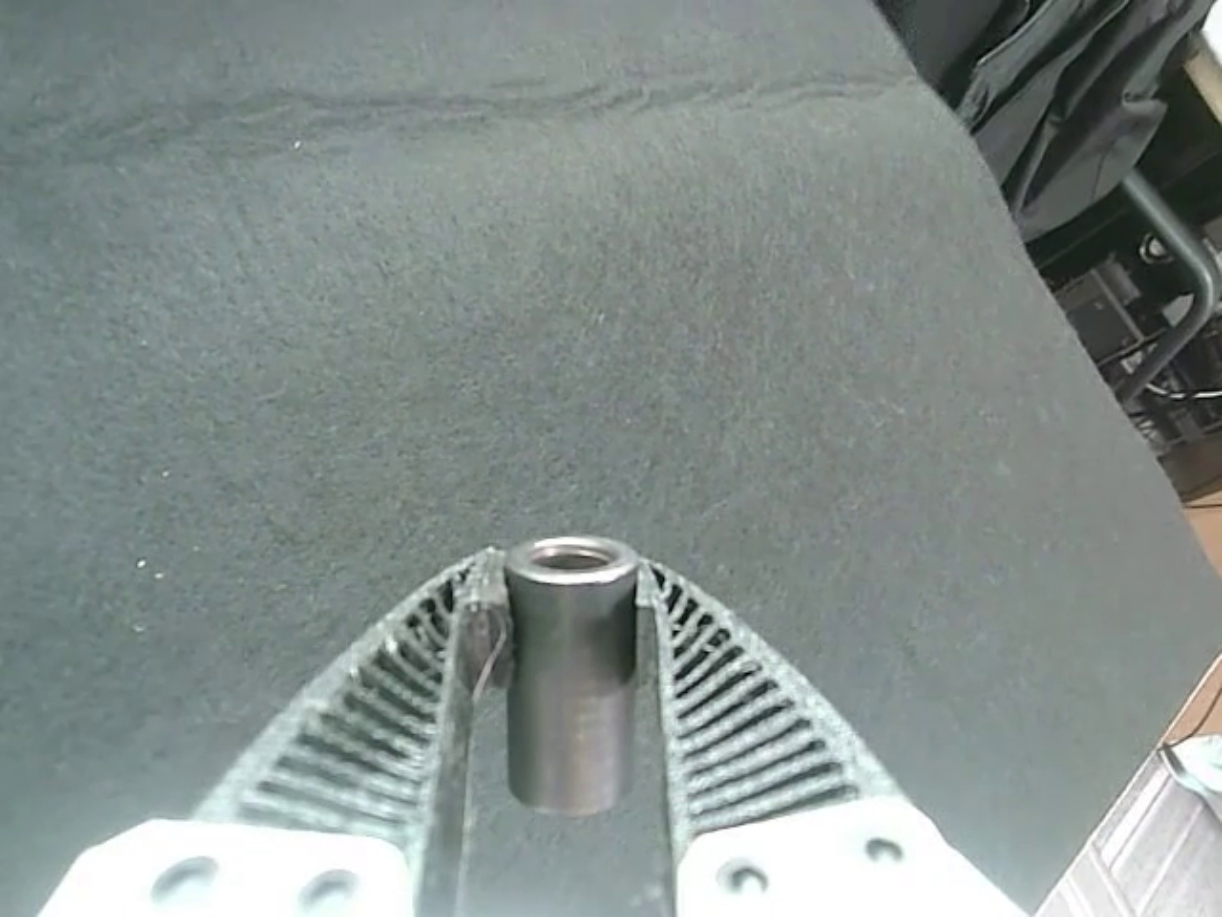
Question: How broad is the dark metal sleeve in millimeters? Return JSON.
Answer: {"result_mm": 18}

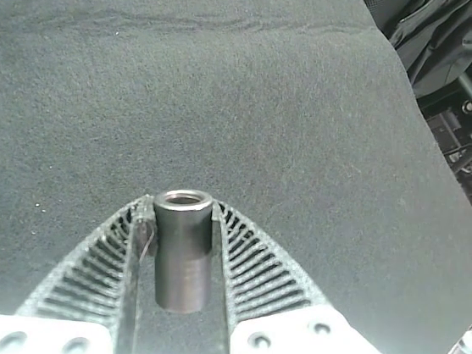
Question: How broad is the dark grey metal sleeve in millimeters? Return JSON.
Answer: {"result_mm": 18}

